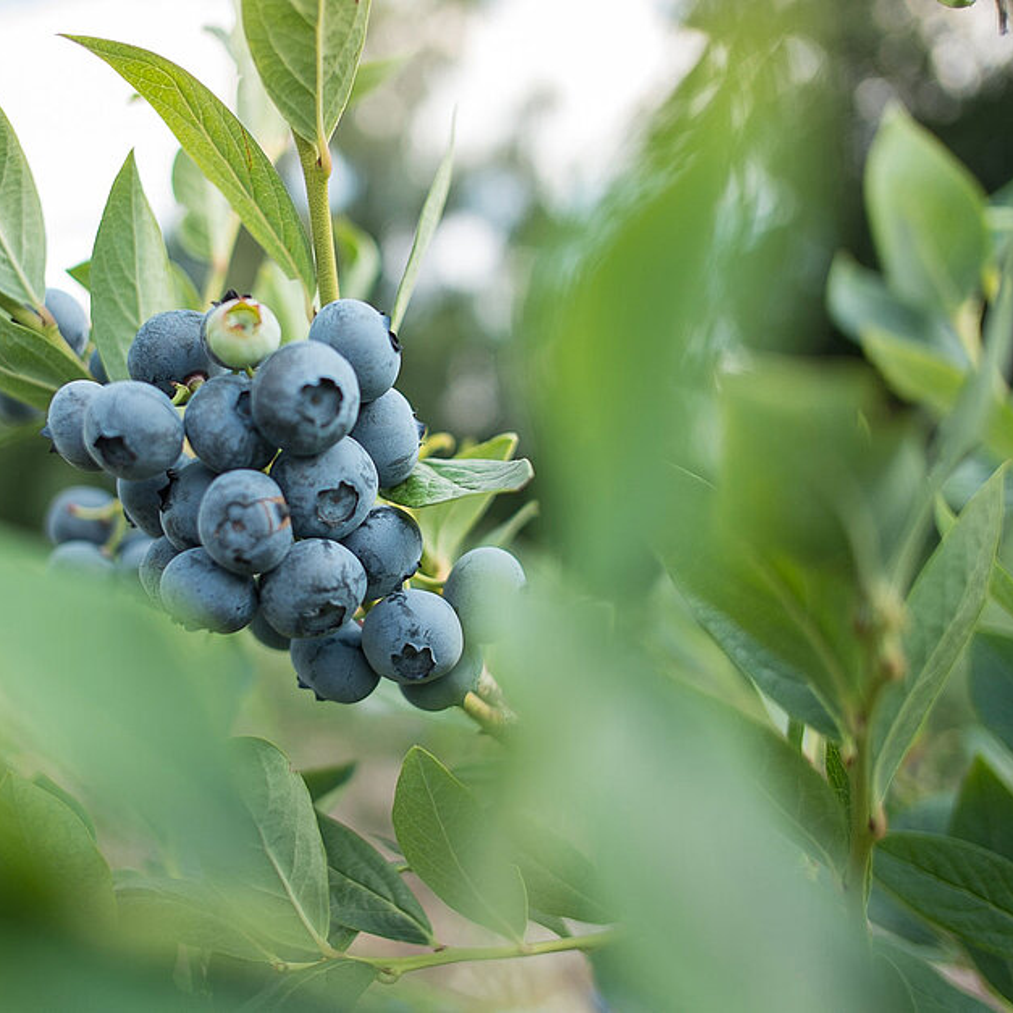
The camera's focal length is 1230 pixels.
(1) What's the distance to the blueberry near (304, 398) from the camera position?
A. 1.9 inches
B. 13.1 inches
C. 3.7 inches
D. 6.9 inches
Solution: D. 6.9 inches
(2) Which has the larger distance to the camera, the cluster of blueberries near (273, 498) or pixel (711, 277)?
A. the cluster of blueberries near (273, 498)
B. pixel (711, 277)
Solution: A. the cluster of blueberries near (273, 498)
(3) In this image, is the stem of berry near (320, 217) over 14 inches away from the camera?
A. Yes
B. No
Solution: B. No
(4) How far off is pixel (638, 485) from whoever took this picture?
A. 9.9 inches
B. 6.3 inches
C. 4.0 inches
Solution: C. 4.0 inches
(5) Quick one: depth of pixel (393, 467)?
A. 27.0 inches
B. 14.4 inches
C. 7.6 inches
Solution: C. 7.6 inches
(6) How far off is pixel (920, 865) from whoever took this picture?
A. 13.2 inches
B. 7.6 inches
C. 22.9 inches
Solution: B. 7.6 inches
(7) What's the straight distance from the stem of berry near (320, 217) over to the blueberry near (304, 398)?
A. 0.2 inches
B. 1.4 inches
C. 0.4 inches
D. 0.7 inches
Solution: B. 1.4 inches
